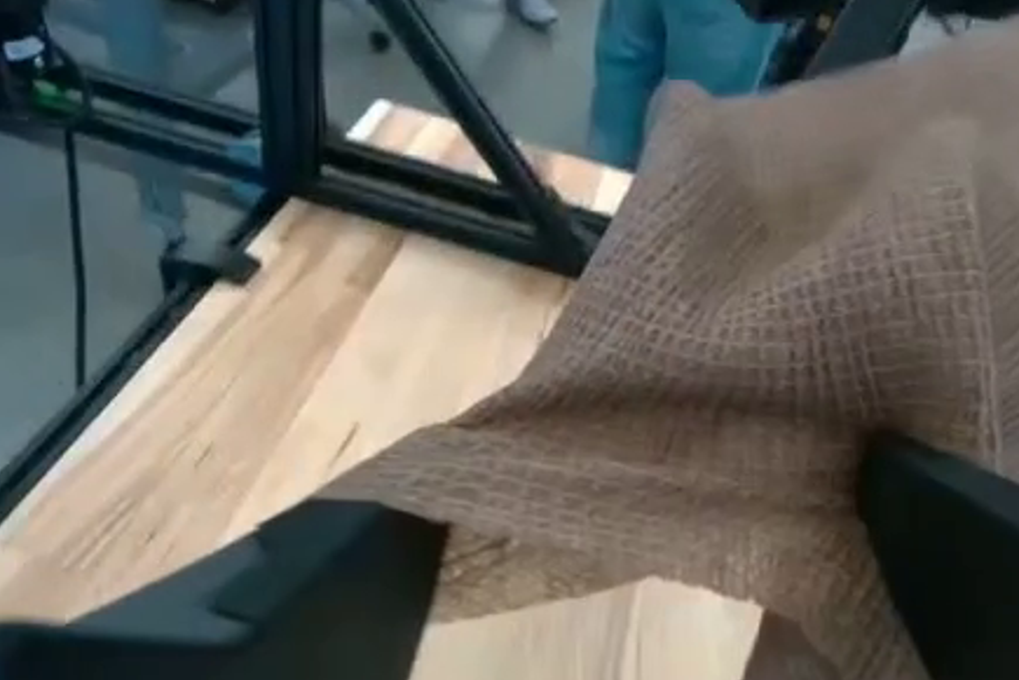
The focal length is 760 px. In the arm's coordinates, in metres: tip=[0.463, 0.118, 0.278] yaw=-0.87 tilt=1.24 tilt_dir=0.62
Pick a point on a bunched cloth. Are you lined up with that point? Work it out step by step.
Bunched cloth: pixel (778, 329)
Spot straight below the gripper: (660, 475)
Offset right in the image ≈ 0.009 m
Offset up in the image ≈ 0.004 m
Image right, in the arm's axes = (cos(yaw), sin(yaw)) = (cos(-0.87), sin(-0.87)) = (0.645, -0.764)
Image up, in the arm's axes = (-sin(yaw), cos(yaw)) = (0.764, 0.645)
Move = offset right × image right + offset up × image up = 0.009 × (0.645, -0.764) + 0.004 × (0.764, 0.645) = (0.009, -0.004) m
Target = tip + move = (0.463, 0.118) + (0.009, -0.004) = (0.472, 0.114) m
Distance to move = √(0.009² + (-0.004)²) = 0.010 m
Lined up (within 0.02 m)? 0.010 < 0.02, so yes
